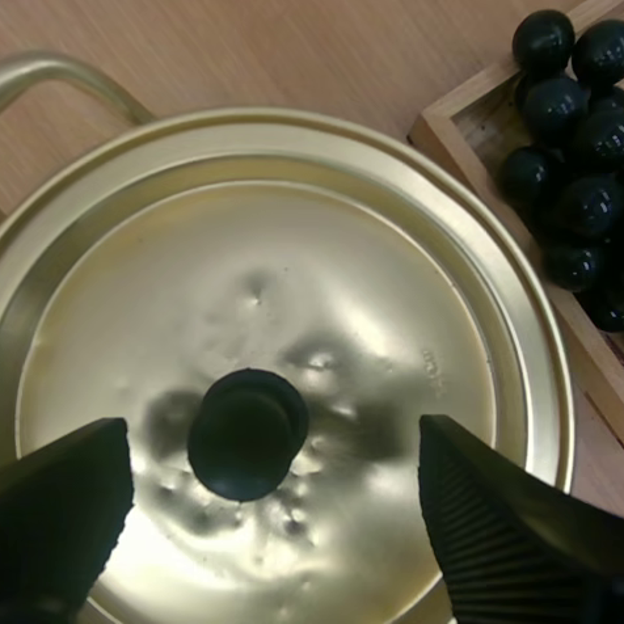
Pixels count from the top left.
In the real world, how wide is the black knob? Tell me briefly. The width of the black knob is 0.9 in.
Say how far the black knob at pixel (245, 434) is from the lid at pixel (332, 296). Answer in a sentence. The segment joining the black knob and the lid has a length of 1.8 in.
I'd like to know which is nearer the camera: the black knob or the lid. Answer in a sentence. From the camera's viewpoint, the closer of the black knob and the lid is the black knob.
